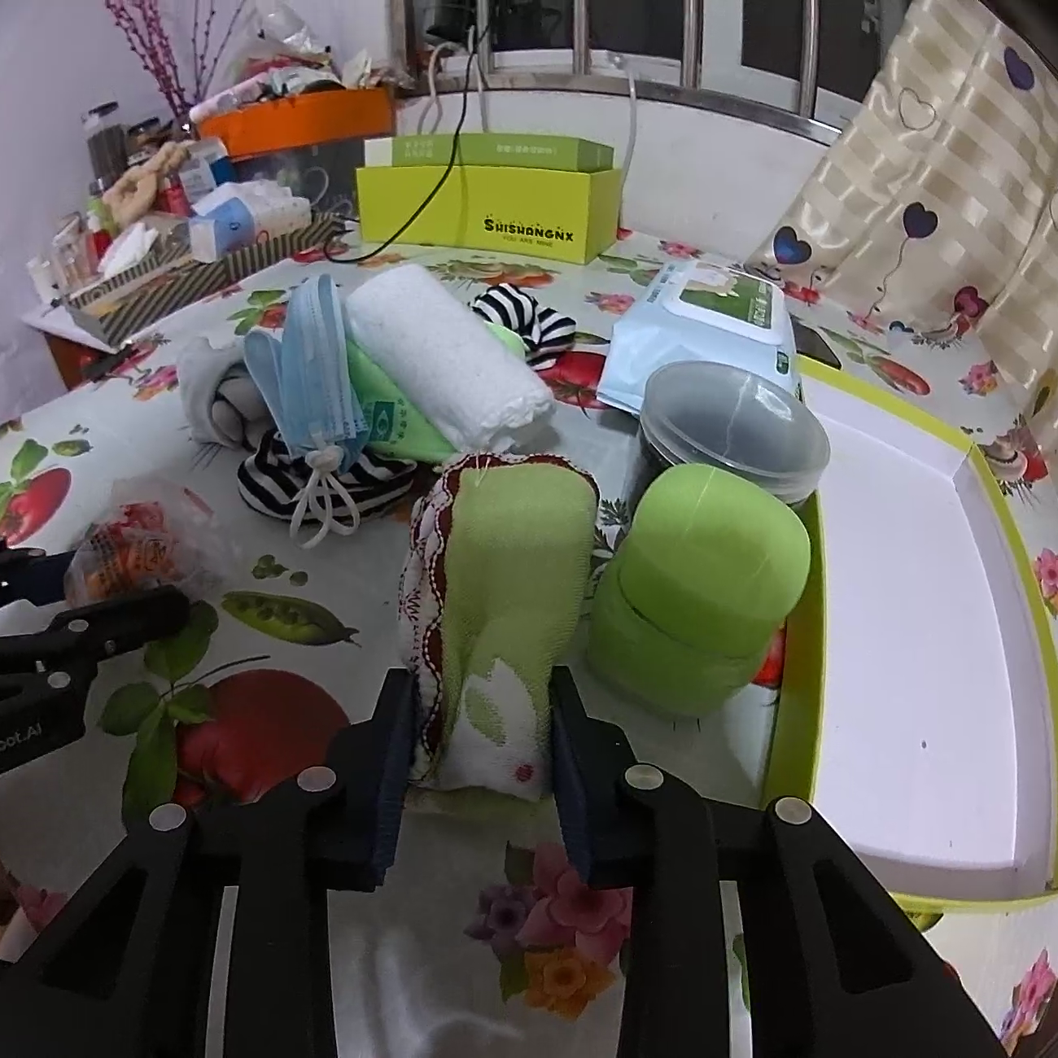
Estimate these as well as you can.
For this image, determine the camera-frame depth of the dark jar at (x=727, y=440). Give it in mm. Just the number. 140
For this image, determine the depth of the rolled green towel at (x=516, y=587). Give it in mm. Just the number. 129
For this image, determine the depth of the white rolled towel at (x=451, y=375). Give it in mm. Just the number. 179
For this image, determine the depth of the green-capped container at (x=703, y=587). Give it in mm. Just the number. 104
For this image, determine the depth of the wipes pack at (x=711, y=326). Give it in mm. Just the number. 194
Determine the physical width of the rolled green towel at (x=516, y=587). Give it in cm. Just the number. 4.7
